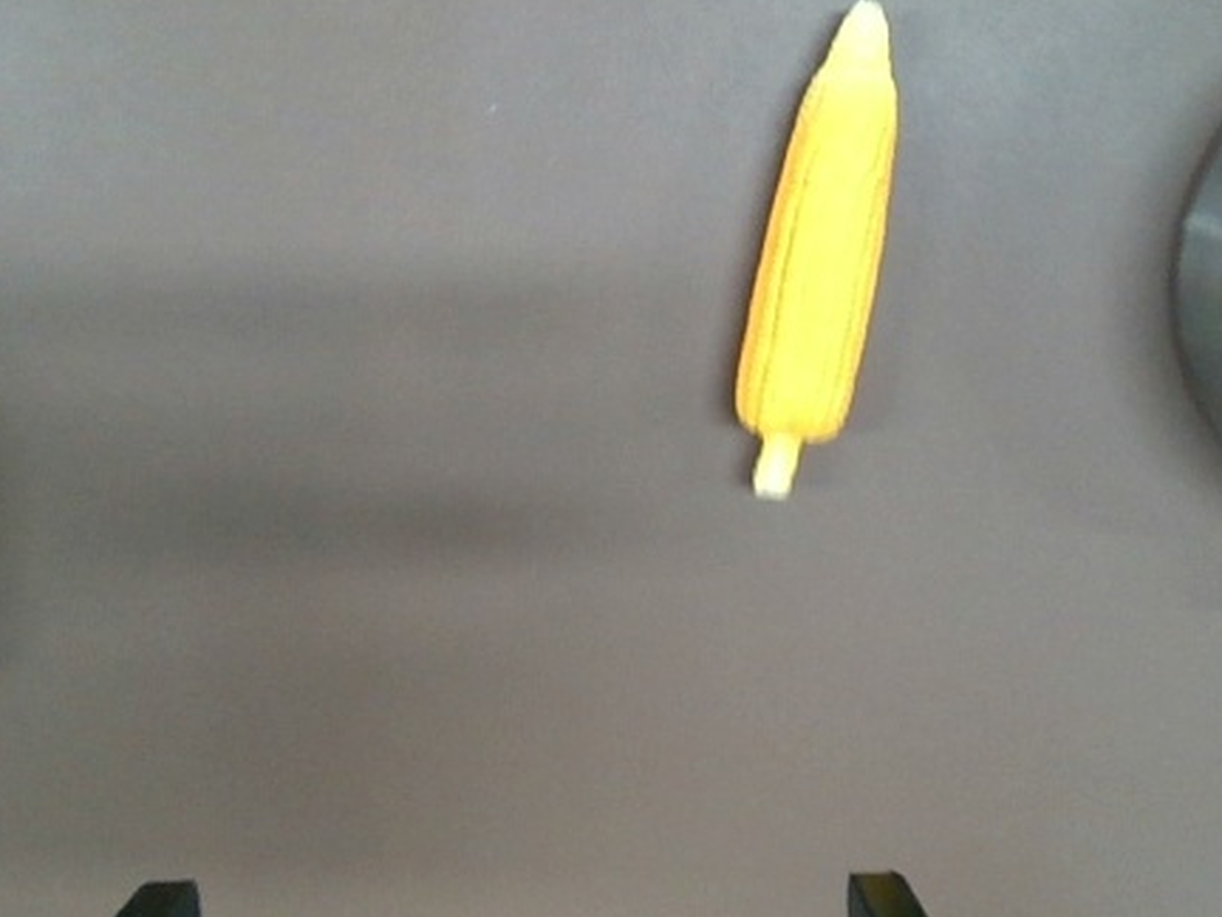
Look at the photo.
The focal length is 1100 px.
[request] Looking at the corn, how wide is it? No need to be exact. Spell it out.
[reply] five centimetres
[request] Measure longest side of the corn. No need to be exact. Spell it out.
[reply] twenty-one centimetres
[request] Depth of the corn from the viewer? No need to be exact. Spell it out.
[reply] forty-four centimetres
